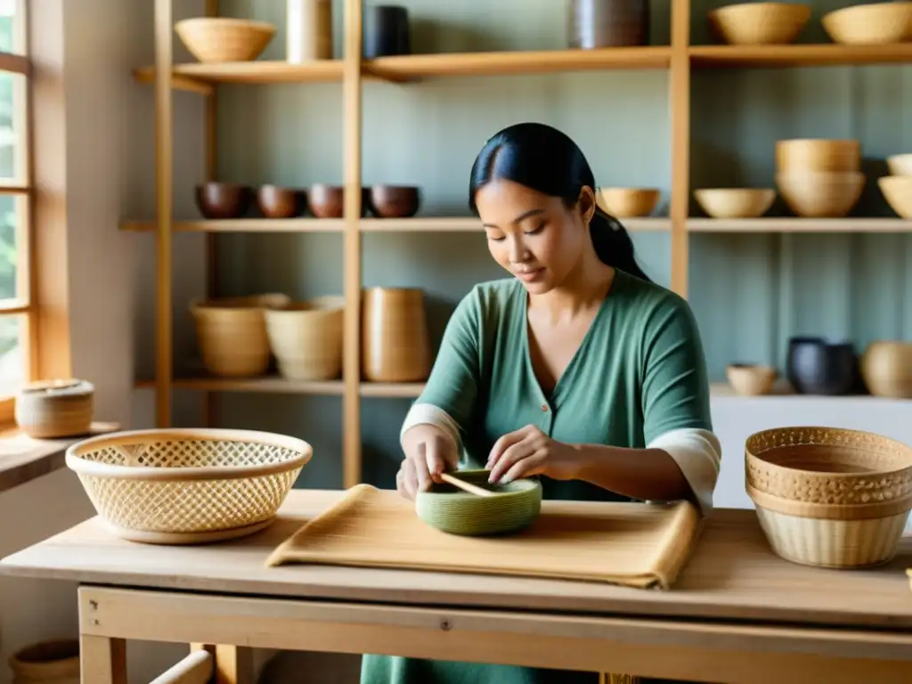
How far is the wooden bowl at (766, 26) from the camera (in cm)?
306.2
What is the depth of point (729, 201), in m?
3.13
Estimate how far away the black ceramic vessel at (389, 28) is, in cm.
326.0
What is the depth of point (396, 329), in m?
3.32
